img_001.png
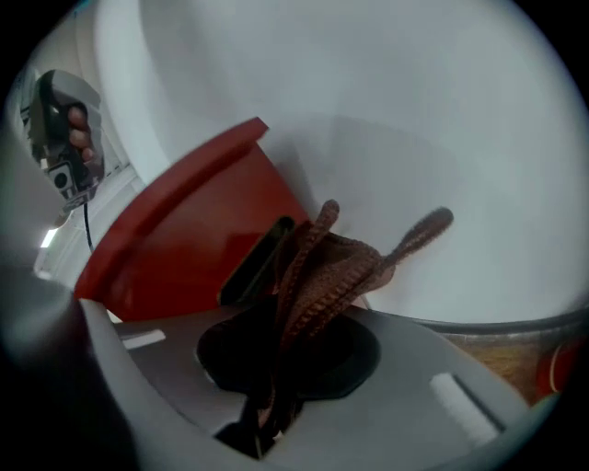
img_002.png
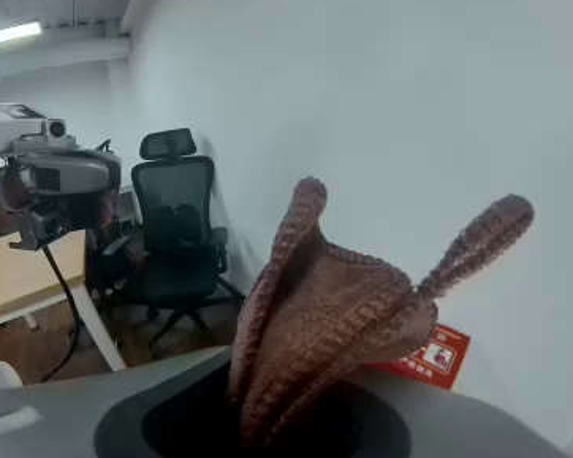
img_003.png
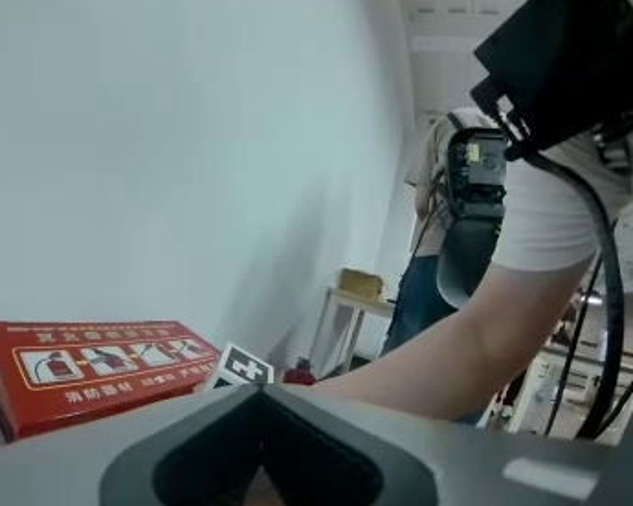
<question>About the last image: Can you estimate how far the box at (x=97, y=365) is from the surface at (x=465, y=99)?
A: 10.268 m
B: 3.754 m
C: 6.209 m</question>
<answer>B</answer>
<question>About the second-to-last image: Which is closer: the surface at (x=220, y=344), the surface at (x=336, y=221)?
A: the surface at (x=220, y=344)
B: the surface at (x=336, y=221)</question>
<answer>B</answer>
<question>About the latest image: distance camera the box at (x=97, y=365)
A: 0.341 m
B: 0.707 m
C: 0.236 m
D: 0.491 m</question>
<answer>C</answer>
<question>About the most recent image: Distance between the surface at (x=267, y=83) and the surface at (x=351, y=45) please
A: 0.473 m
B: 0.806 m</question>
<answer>B</answer>
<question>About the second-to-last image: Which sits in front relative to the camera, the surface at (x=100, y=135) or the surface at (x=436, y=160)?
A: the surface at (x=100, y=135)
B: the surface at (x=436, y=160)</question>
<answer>B</answer>
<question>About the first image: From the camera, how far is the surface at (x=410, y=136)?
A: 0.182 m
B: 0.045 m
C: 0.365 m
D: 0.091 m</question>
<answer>D</answer>
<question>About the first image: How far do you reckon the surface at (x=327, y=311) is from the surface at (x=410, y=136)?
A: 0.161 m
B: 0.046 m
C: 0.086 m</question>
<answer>A</answer>
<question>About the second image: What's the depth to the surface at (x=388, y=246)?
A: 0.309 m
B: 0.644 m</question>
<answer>B</answer>
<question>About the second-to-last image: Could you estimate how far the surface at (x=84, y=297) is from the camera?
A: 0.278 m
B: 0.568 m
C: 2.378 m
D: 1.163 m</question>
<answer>B</answer>
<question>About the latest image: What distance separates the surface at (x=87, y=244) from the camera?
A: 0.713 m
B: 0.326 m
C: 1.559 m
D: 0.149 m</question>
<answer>B</answer>
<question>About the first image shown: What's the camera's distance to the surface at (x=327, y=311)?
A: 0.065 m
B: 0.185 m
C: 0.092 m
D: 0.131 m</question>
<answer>A</answer>
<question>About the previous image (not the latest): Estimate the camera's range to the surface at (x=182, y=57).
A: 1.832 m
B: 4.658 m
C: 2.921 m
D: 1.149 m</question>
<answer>D</answer>
